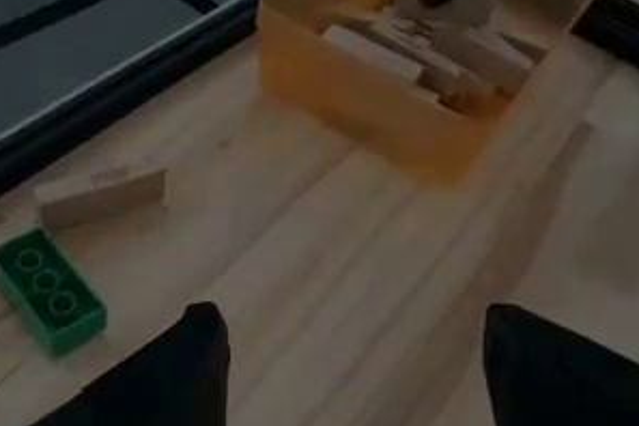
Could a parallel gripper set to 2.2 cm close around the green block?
Nope
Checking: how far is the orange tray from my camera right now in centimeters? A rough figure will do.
47 cm
